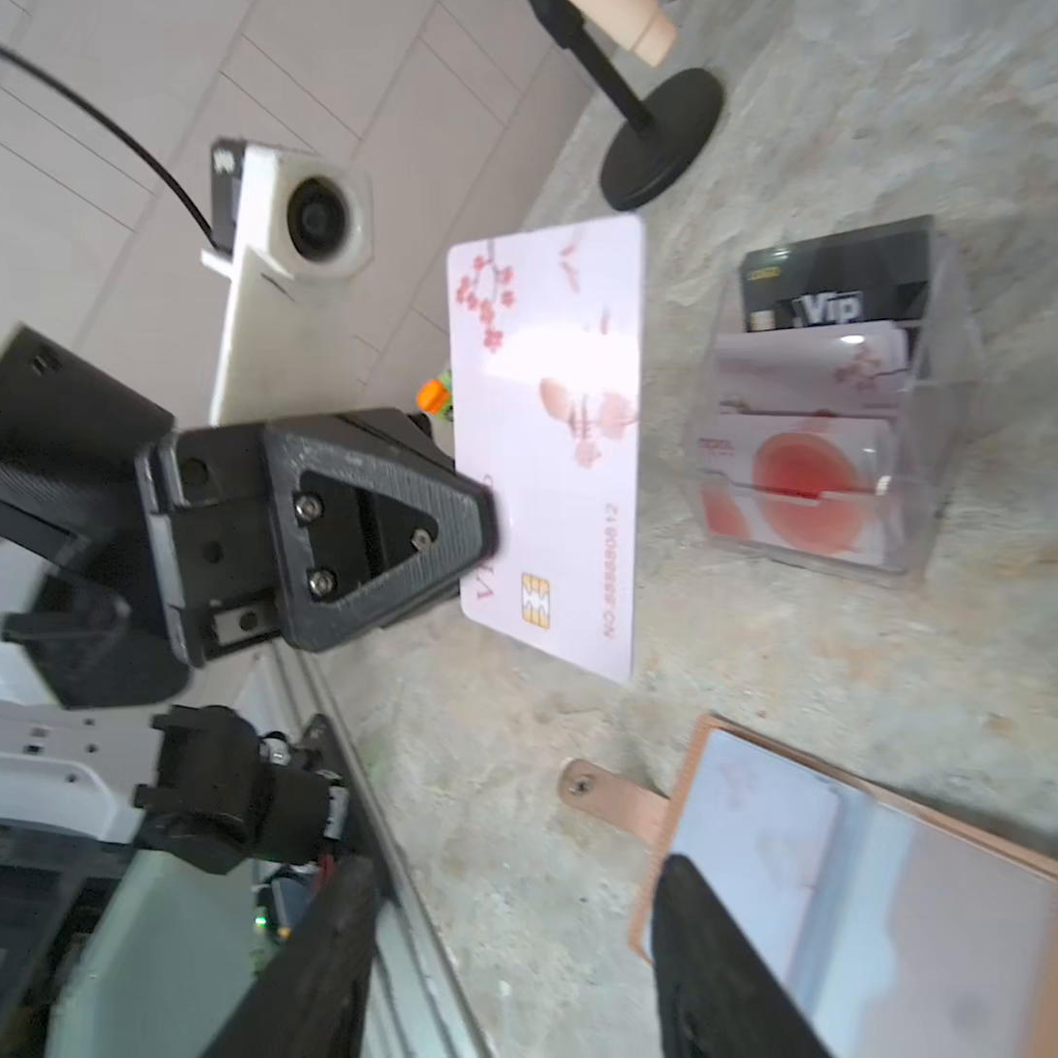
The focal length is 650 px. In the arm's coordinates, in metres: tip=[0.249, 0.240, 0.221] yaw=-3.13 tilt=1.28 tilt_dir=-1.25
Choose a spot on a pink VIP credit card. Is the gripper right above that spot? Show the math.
Pink VIP credit card: pixel (544, 292)
Going straight down, the gripper lands at: (971, 996)
Error right in the picture ≈ 0.022 m, ignoring height (the point only appears left of the landing spot because of the viewpoint)
Error up in the picture ≈ 0.103 m
Picture right, in the arm's axes = (cos(yaw), sin(yaw)) = (cos(-3.13), sin(-3.13)) = (-1.000, -0.012)
Picture up, in the arm's axes = (-sin(yaw), cos(yaw)) = (0.012, -1.000)
Move = error right × picture right + error up × picture up = 0.022 × (-1.000, -0.012) + 0.103 × (0.012, -1.000) = (-0.021, -0.103) m
New position = tip + move = (0.249, 0.240) + (-0.021, -0.103) = (0.228, 0.137) m
Distance to move = √((-0.021)² + (-0.103)²) = 0.105 m
Lined up (within 0.02 m)? 0.105 ≥ 0.02, so no
